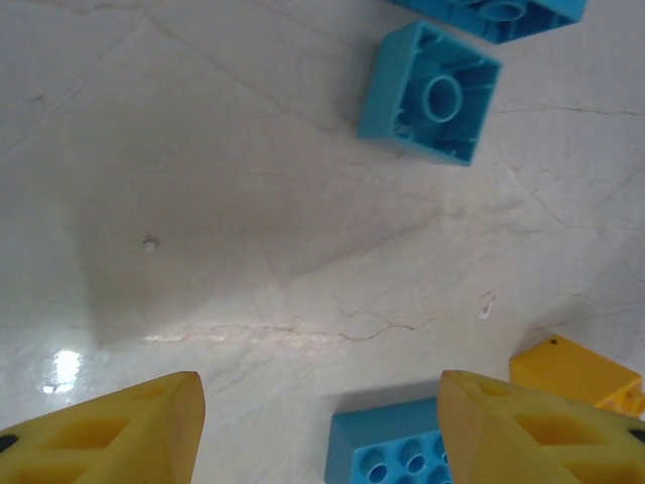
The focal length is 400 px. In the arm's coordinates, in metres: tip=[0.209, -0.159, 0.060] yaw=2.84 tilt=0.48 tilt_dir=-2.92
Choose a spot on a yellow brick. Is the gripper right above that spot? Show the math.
Yellow brick: at (558, 367)
Where the gripper would land: (264, 322)
Offset right in the picture ≈ 0.127 m
Offset up in the picture ≈ -0.038 m
Picture right, in the arm's axes = (cos(yaw), sin(yaw)) = (cos(2.84), sin(2.84)) = (-0.955, 0.297)
Picture up, in the arm's axes = (-sin(yaw), cos(yaw)) = (-0.297, -0.955)
Move = offset right × picture right + offset up × picture up = 0.127 × (-0.955, 0.297) + (-0.038) × (-0.297, -0.955) = (-0.110, 0.074) m
Goal = tip + move = (0.209, -0.159) + (-0.110, 0.074) = (0.099, -0.085) m
Distance to move = √((-0.110)² + 0.074²) = 0.133 m
Lined up (within 0.02 m)? 0.133 ≥ 0.02, so no
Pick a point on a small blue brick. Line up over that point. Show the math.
Small blue brick: at (433, 83)
Where the gripper would land: (264, 322)
Offset right in the picture ≈ 0.047 m
Offset up in the picture ≈ 0.074 m
Picture right, in the arm's axes = (cos(yaw), sin(yaw)) = (cos(2.84), sin(2.84)) = (-0.955, 0.297)
Picture up, in the arm's axes = (-sin(yaw), cos(yaw)) = (-0.297, -0.955)
Move = offset right × picture right + offset up × picture up = 0.047 × (-0.955, 0.297) + 0.074 × (-0.297, -0.955) = (-0.067, -0.057) m
Goal = tip + move = (0.209, -0.159) + (-0.067, -0.057) = (0.142, -0.216) m
Distance to move = √((-0.067)² + (-0.057)²) = 0.088 m
Lined up before the move (within 0.02 m)? 0.088 ≥ 0.02, so no
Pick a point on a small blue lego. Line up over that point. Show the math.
Small blue lego: at (498, 20)
Where the gripper would land: (264, 322)
Offset right in the picture ≈ 0.073 m
Offset up in the picture ≈ 0.095 m
Picture right, in the arm's axes = (cos(yaw), sin(yaw)) = (cos(2.84), sin(2.84)) = (-0.955, 0.297)
Picture up, in the arm's axes = (-sin(yaw), cos(yaw)) = (-0.297, -0.955)
Move = offset right × picture right + offset up × picture up = 0.073 × (-0.955, 0.297) + 0.095 × (-0.297, -0.955) = (-0.098, -0.069) m
Goal = tip + move = (0.209, -0.159) + (-0.098, -0.069) = (0.111, -0.228) m
Distance to move = √((-0.098)² + (-0.069)²) = 0.120 m
Lined up before the move (within 0.02 m)? 0.120 ≥ 0.02, so no
